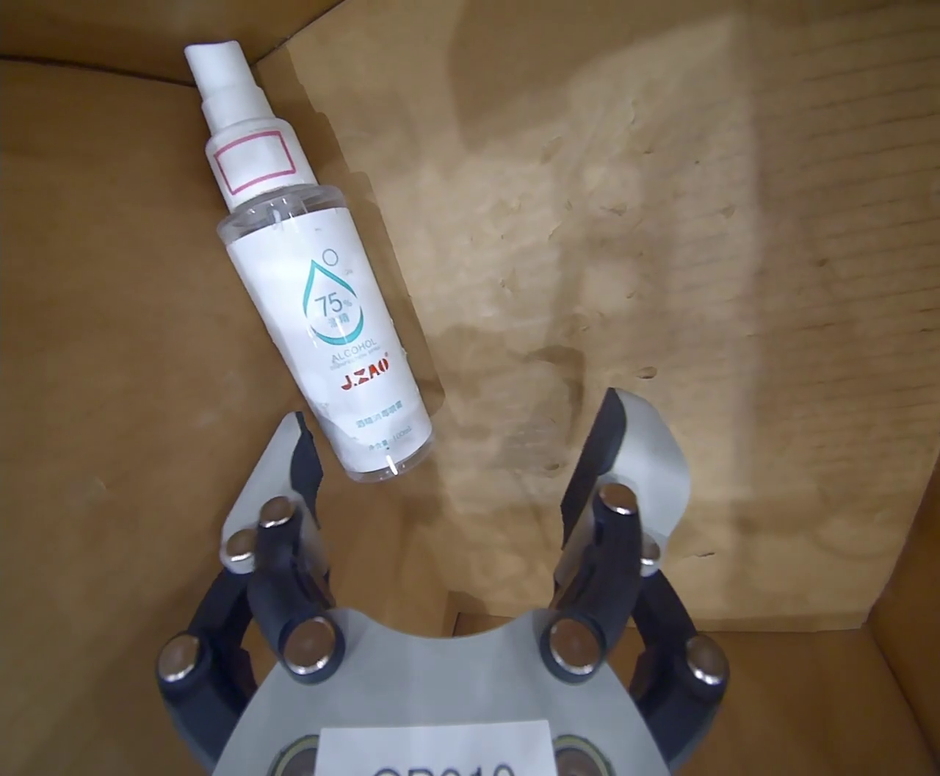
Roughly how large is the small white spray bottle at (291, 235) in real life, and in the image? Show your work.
Real size ≈ 15.3 cm
Edges: (196, 45), (408, 469)
Apparent size = √((408 − 196)² + (469 − 45)²) = 474 px
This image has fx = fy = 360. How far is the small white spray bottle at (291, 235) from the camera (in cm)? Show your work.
Depth = focal length × real size / apparent size = 360 × 15.3 / 474 = 11.6 cm
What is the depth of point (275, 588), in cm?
6.9
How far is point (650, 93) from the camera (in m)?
0.089
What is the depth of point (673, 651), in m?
0.068
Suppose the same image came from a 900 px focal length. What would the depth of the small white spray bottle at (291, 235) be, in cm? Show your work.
Depth = focal length × real size / apparent size = 900 × 15.3 / 474 = 29.1 cm
